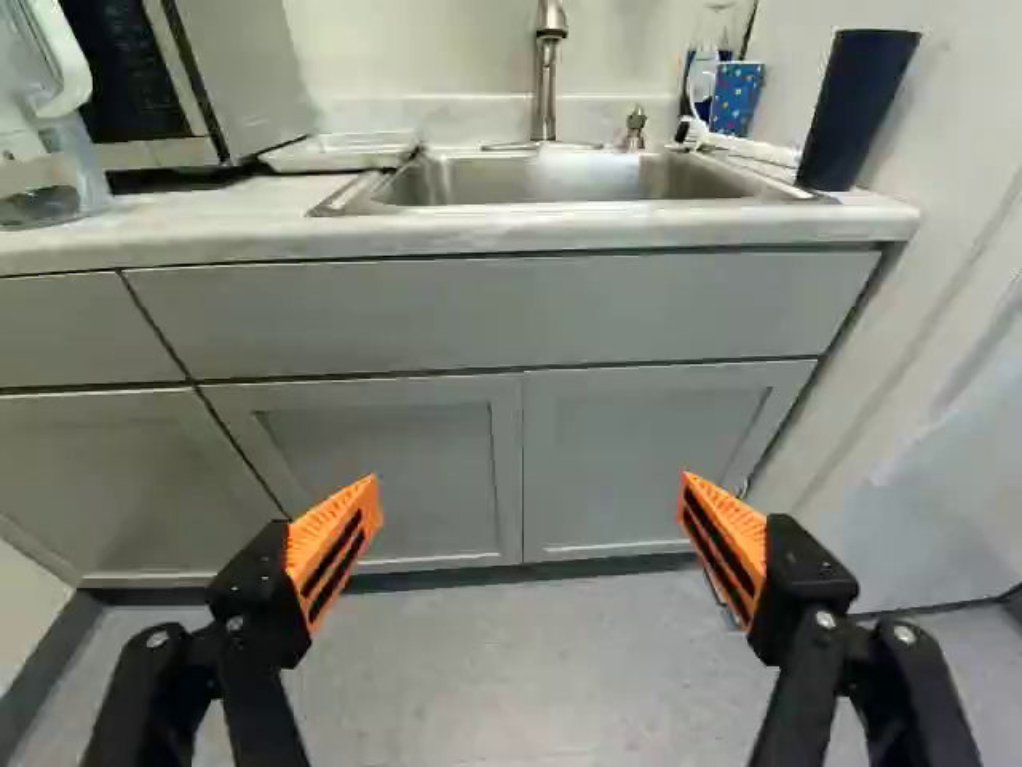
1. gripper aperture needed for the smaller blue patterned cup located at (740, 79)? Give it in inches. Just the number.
3.2
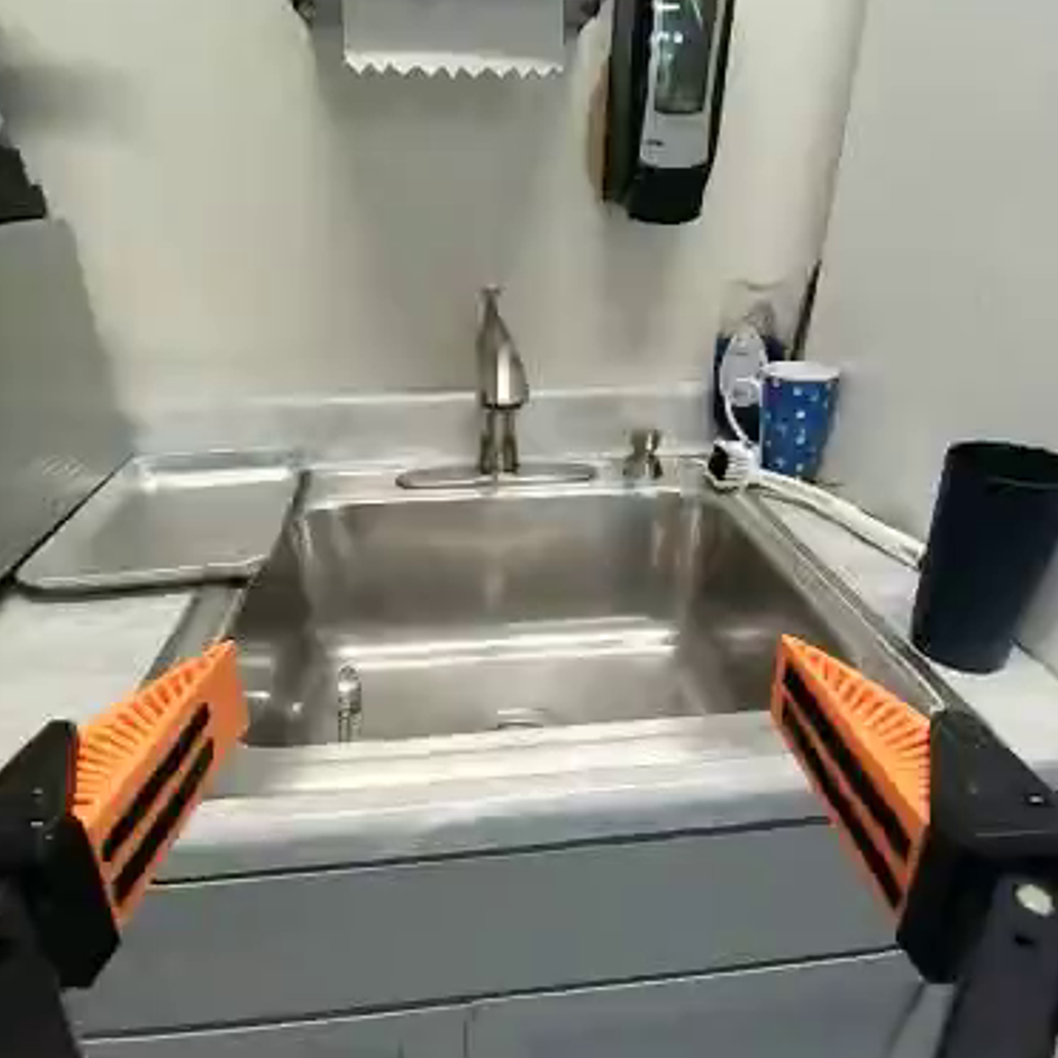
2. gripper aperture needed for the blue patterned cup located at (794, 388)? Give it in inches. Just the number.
3.2
